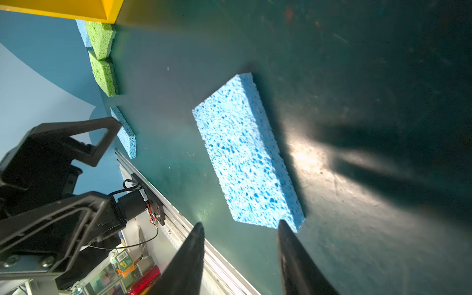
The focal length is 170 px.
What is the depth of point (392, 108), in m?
0.083
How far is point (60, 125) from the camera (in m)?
0.170
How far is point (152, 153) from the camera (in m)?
0.352
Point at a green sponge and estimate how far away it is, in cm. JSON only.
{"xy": [100, 31], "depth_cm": 30.4}
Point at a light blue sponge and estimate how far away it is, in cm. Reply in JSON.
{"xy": [230, 116], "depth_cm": 13.7}
